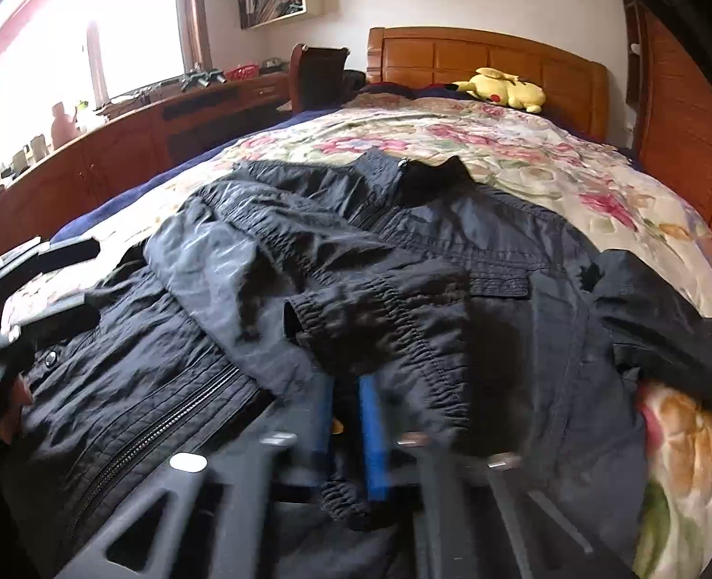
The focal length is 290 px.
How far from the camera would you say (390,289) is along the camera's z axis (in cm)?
15.5

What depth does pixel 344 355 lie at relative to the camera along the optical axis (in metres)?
0.14

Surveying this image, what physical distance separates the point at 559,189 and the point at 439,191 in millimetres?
280

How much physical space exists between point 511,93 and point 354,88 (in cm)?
88.3

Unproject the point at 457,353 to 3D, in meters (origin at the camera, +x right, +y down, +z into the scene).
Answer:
(0.047, 0.029, 0.137)

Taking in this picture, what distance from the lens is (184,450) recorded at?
0.14 metres

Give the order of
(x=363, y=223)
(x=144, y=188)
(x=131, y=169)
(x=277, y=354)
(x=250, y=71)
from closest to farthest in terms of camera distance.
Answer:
1. (x=277, y=354)
2. (x=363, y=223)
3. (x=144, y=188)
4. (x=131, y=169)
5. (x=250, y=71)

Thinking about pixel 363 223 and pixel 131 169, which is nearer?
pixel 363 223

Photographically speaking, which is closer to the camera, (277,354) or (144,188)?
(277,354)

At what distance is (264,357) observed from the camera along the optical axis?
17.4 centimetres

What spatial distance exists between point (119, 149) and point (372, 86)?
1312mm

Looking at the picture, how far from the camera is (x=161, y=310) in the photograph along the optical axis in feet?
0.75

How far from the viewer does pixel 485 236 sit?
0.937 feet

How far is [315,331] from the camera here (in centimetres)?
13.9

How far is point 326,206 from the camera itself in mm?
334

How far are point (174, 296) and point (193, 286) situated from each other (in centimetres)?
2.6

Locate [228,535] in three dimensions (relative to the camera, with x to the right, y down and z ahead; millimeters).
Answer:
(-23, 45, 40)

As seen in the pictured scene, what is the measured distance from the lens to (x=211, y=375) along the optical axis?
6.98 inches

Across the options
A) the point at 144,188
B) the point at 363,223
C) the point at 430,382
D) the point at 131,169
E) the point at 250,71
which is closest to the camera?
the point at 430,382

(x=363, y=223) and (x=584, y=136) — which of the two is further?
(x=584, y=136)

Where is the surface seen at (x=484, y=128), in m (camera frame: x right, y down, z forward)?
(0.446, -0.568, 0.903)

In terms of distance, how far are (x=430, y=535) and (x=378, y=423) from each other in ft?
0.13

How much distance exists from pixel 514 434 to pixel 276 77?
6.576 feet
